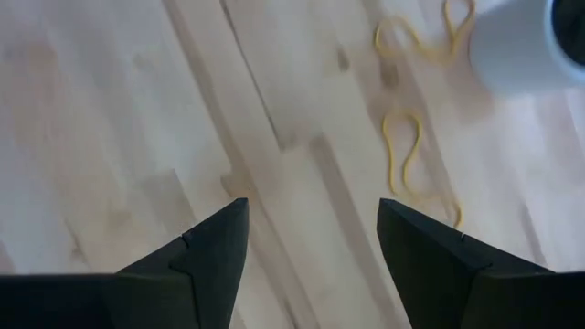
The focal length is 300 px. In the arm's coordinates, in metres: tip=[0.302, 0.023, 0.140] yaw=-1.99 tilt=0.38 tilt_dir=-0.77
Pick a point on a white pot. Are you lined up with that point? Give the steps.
White pot: pixel (530, 46)
Where the gripper would land: (280, 184)
Error right in the image ≈ 0.195 m
Error up in the image ≈ 0.112 m
Image right, in the arm's axes = (cos(yaw), sin(yaw)) = (cos(-1.99), sin(-1.99)) = (-0.407, -0.913)
Image up, in the arm's axes = (-sin(yaw), cos(yaw)) = (0.913, -0.407)
Move = error right × image right + error up × image up = 0.195 × (-0.407, -0.913) + 0.112 × (0.913, -0.407) = (0.023, -0.224) m
Goal = tip + move = (0.302, 0.023) + (0.023, -0.224) = (0.325, -0.201) m
Length of the move = √(0.023² + (-0.224)²) = 0.225 m
Lined up (within 0.02 m)? 0.225 ≥ 0.02, so no
